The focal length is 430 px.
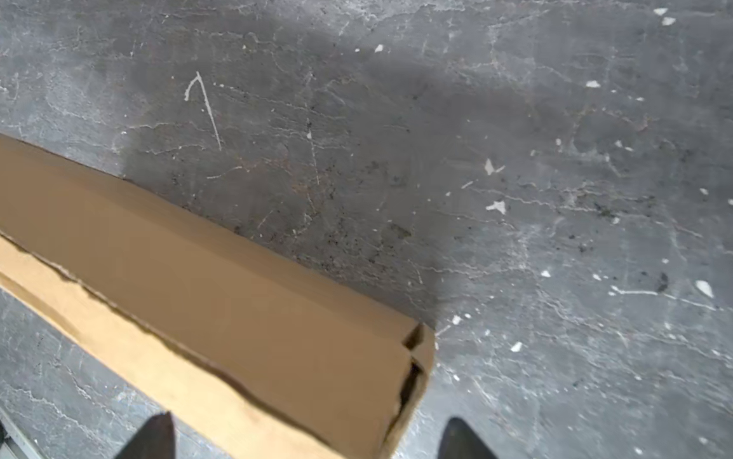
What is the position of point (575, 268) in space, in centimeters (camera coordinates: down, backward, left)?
(2.0, -28.0, -12.1)

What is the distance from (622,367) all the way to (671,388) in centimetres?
2.3

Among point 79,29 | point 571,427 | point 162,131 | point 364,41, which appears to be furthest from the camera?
point 79,29

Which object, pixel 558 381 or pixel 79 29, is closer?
pixel 558 381

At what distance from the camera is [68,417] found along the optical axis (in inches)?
13.61

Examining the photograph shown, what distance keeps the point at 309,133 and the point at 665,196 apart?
0.733 feet

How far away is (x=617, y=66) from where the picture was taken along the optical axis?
0.279 metres

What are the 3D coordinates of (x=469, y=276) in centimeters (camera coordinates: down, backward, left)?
(2.7, -29.0, -6.3)

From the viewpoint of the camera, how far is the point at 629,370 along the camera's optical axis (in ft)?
0.895

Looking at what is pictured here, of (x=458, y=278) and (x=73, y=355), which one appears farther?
(x=73, y=355)

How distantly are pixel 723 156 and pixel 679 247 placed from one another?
0.173 ft

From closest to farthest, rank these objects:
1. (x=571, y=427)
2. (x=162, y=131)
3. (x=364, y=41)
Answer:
1. (x=571, y=427)
2. (x=364, y=41)
3. (x=162, y=131)

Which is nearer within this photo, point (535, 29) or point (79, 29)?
point (535, 29)

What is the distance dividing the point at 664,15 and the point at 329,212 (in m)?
0.235

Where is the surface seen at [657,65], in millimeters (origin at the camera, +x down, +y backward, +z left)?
(-93, -276, -170)

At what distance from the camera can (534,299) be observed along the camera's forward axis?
0.928 ft

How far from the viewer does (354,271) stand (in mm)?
305

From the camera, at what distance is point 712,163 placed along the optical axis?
10.59 inches

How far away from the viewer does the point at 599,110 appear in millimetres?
280

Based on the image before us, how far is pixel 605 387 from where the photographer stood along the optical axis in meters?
0.274

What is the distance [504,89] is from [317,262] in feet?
0.549

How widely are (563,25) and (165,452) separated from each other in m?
0.308

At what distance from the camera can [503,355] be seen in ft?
0.935
